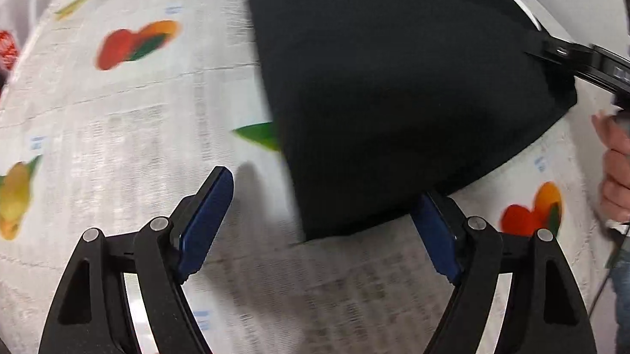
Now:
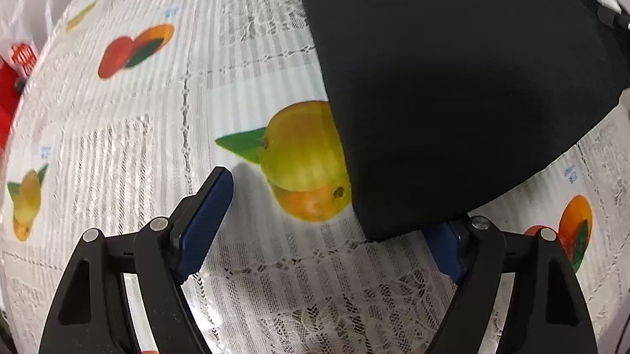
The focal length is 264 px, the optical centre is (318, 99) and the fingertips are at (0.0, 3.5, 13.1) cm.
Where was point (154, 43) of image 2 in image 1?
[159, 37]
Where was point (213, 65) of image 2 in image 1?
[226, 61]
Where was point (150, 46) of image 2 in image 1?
[155, 40]
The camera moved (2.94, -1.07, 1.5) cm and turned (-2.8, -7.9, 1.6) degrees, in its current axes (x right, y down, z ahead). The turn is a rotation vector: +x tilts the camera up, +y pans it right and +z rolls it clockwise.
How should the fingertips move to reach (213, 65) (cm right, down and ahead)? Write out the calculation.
Same point in image 1: (226, 61)
Lens distortion: small
Corrected for the turn = (226, 61) rotated by (2.8, 7.9, -1.6) degrees = (263, 51)
Shift in x = 263 − 213 = 50 px
Pixels from centre = 263 − 318 = -55 px
Depth = (focal length × move right − pixels from centre × move ahead) / shift = (264 × 2.94 − (-55) × 1.5) / 50 = (776.16 − (-82.5)) / 50 = 858.66 / 50 = 17.2 cm
Right of the camera ≈ -7.3 cm
Down from the camera ≈ -2.4 cm
Offset = (right, down, depth) − fingertips = (-7.3, -2.4, 17.2) − (0.0, 3.5, 13.1) = (-7.3, -5.9, 4.1) cm
Would the fingertips close on that exact spot? no
